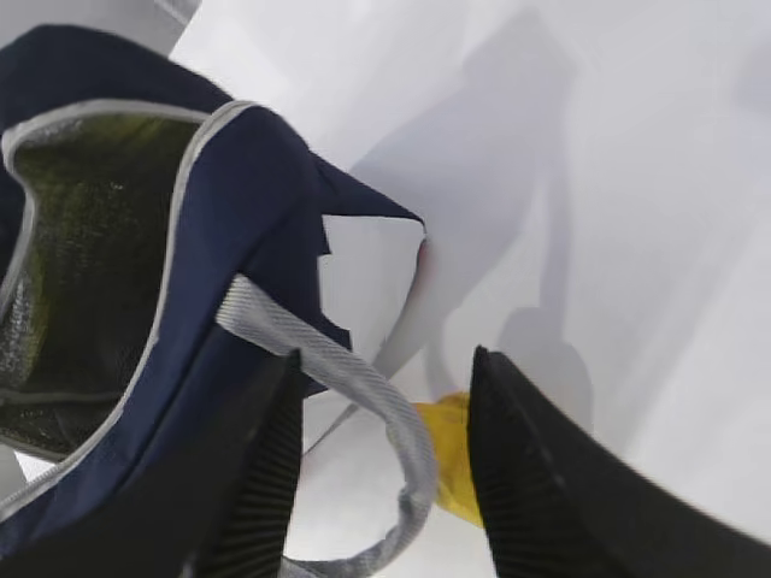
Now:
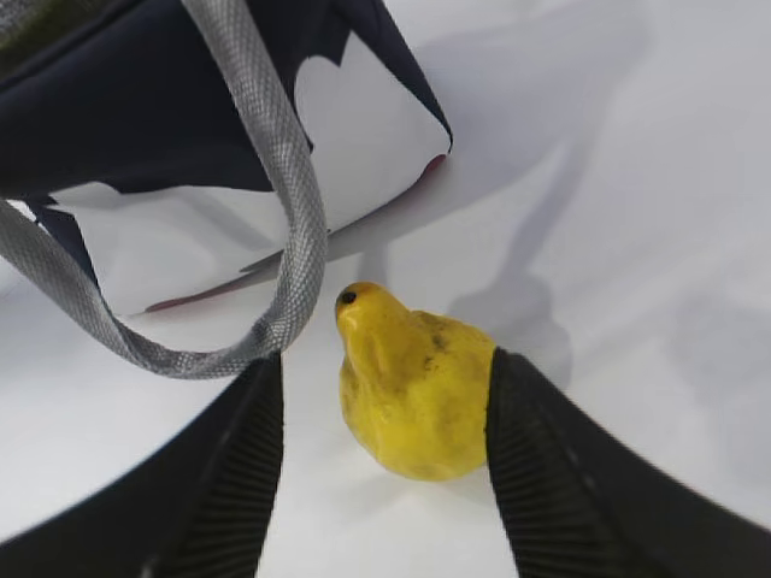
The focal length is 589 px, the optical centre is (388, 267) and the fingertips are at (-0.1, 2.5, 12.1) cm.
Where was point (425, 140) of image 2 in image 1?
[405, 239]
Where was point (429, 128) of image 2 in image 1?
[403, 228]
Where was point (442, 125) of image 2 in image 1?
[412, 219]
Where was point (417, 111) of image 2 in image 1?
[390, 225]
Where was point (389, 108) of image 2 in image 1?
[373, 243]
